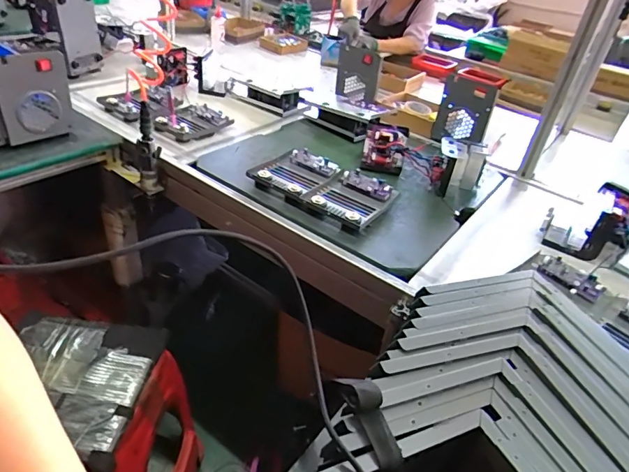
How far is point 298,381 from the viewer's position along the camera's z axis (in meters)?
1.19

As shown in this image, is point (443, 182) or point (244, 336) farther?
point (244, 336)

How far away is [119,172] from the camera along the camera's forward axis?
1.14 meters

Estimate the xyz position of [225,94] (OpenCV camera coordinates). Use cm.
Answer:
(-28.0, -44.7, 143.7)

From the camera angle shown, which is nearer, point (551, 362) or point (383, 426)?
point (383, 426)

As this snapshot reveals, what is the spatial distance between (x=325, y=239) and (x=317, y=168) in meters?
0.23

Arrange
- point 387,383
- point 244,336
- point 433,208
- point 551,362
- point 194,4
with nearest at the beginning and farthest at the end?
1. point 387,383
2. point 551,362
3. point 433,208
4. point 244,336
5. point 194,4

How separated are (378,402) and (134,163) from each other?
3.187ft

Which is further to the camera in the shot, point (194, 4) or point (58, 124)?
point (194, 4)

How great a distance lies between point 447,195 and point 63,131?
0.91 m

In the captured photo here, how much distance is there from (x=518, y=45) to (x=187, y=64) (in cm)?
169.0

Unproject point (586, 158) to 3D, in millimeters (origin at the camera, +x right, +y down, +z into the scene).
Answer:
(881, -252, 1471)

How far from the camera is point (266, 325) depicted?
5.510ft

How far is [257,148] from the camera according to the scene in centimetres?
114.7

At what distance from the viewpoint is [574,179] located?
54.25 inches

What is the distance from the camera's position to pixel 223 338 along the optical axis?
69.81 inches

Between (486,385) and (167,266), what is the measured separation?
112.7cm

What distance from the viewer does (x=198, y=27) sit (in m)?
2.02

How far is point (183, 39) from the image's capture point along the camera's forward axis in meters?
1.93

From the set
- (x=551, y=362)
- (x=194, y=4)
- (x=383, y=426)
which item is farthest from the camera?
(x=194, y=4)

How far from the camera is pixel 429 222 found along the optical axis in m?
0.98

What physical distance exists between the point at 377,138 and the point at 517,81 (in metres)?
1.33

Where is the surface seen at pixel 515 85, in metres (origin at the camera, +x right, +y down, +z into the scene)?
(0.906, -0.678, 2.048)
